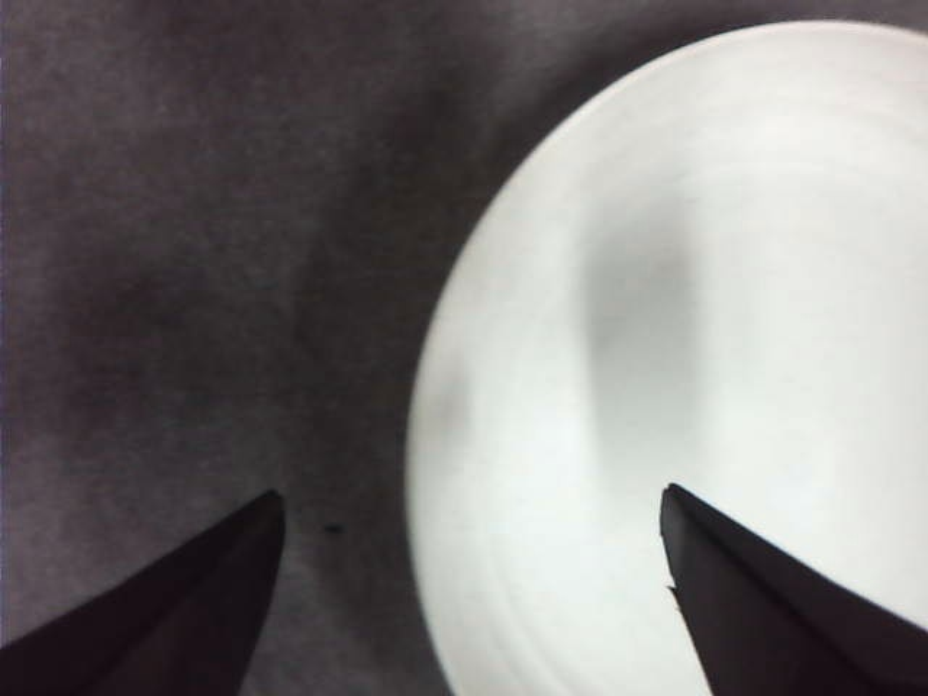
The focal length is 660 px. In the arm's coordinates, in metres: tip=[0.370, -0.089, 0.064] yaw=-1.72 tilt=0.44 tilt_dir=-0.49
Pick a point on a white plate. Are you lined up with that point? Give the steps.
White plate: pixel (685, 300)
Spot straight below the gripper: (462, 486)
Error right in the picture ≈ 0.060 m
Error up in the picture ≈ 0.044 m
Picture right, in the arm's axes = (cos(yaw), sin(yaw)) = (cos(-1.72), sin(-1.72)) = (-0.149, -0.989)
Picture up, in the arm's axes = (-sin(yaw), cos(yaw)) = (0.989, -0.149)
Move = error right · picture right + error up · picture up = 0.060 · (-0.149, -0.989) + 0.044 · (0.989, -0.149) = (0.035, -0.066) m
Goal = tip + move = (0.370, -0.089) + (0.035, -0.066) = (0.405, -0.155) m
Length of the move = √(0.035² + (-0.066)²) = 0.075 m
Lined up (within 0.02 m)? 0.075 ≥ 0.02, so no
